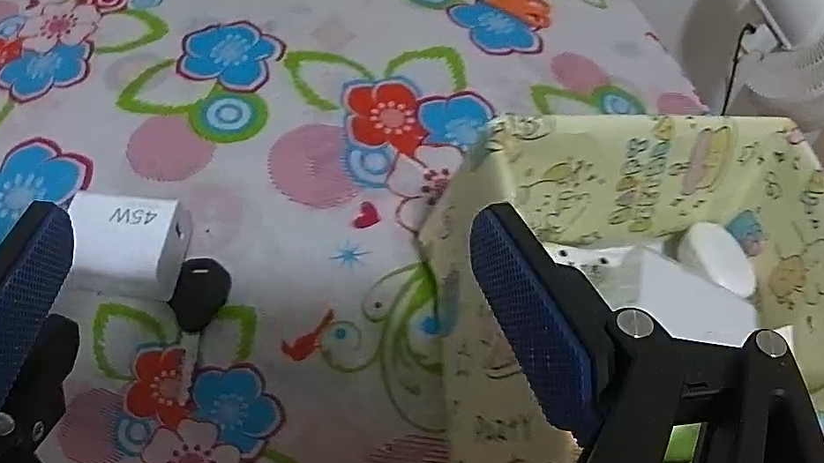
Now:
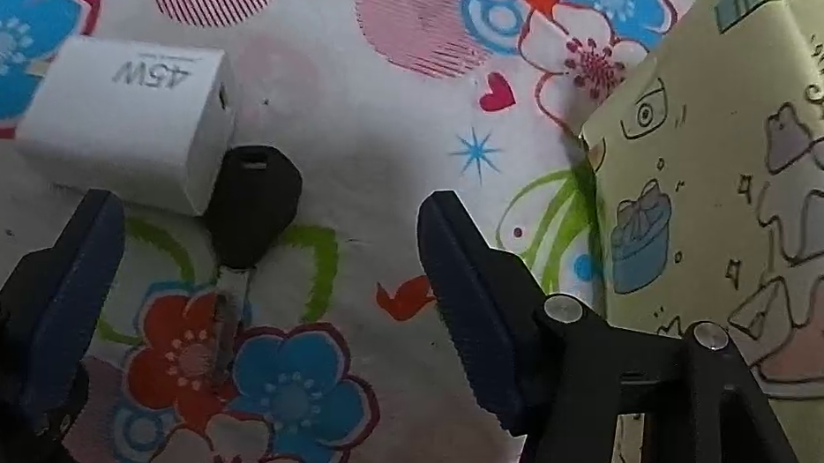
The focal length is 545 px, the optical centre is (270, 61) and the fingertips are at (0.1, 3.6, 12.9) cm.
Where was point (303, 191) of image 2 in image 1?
[232, 285]
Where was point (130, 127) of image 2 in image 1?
[119, 250]
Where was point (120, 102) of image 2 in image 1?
[112, 234]
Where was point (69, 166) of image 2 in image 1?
[82, 275]
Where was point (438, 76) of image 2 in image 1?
[325, 207]
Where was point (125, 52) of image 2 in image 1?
[114, 202]
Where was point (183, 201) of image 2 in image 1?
[157, 293]
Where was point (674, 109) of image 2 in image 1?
[457, 220]
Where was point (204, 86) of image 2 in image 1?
[166, 223]
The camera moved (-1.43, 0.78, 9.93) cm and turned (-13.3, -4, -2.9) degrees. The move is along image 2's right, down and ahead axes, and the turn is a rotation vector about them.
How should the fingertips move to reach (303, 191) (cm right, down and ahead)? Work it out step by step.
Same point in image 1: (232, 285)
Lens distortion: too large to triangulate
Estimated depth ≈ 16.2 cm
Right of the camera = (x - centre x) · depth / focal length = (303 - 270) · 16.2 / 545 = 1.0 cm
Down from the camera = (y - centre y) · depth / focal length = (191 - 61) · 16.2 / 545 = 3.9 cm
From the fingertips = (right, down, depth) - fingertips = (1.0, 3.9, 16.2) - (0.1, 3.6, 12.9) = (0.9, 0.3, 3.3) cm
Would the fingertips close on that exact spot? no
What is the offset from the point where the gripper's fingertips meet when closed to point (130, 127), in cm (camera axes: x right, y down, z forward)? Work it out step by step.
Same point in image 1: (119, 250)
Lens distortion: too large to triangulate
Estimated depth ≈ 14.2 cm
Right of the camera ≈ -3.8 cm
Down from the camera ≈ 1.8 cm
From the fingertips = (right, down, depth) - fingertips = (-3.8, 1.8, 14.2) - (0.1, 3.6, 12.9) = (-3.9, -1.8, 1.3) cm
Would the fingertips close on that exact spot? no
